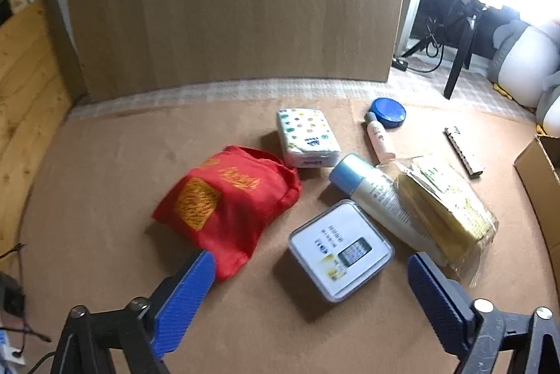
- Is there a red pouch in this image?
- Yes
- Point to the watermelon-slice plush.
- No watermelon-slice plush in view
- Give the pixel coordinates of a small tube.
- (378, 138)
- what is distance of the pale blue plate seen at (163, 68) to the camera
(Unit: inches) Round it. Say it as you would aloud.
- No pale blue plate in this image
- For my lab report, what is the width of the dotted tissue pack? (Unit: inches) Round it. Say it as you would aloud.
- Two inches
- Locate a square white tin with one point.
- (340, 255)
